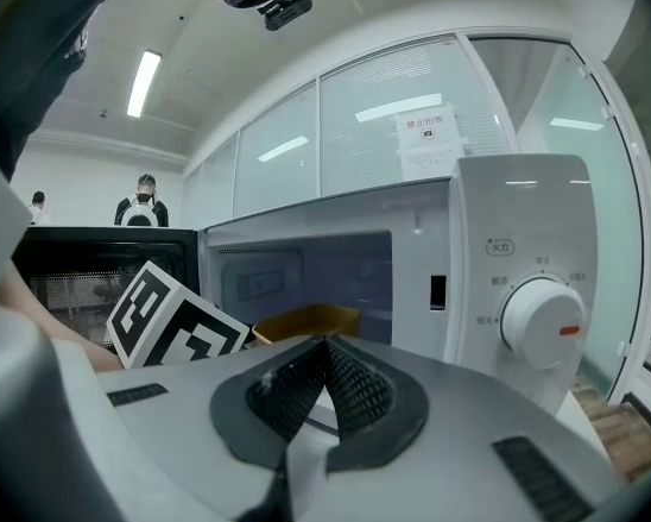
The surface at (290, 281) is how far from the camera?
[1] 467 millimeters [2] 948 millimeters
-> [1] 467 millimeters
Length of the straight line joining the surface at (290, 162) and the surface at (248, 224)?
[1] 682 millimeters [2] 1267 millimeters [3] 2354 millimeters
-> [2] 1267 millimeters
Estimate the camera's range to the surface at (248, 224).
[1] 195 millimeters [2] 382 millimeters
-> [1] 195 millimeters
Please report the distance between the lens and the surface at (290, 162).
[1] 5356 millimeters [2] 1234 millimeters [3] 2571 millimeters
-> [2] 1234 millimeters
Estimate how far the surface at (315, 82) lies from the surface at (399, 143) in the physical scene.
[1] 635 millimeters [2] 415 millimeters [3] 1487 millimeters [4] 972 millimeters
-> [4] 972 millimeters
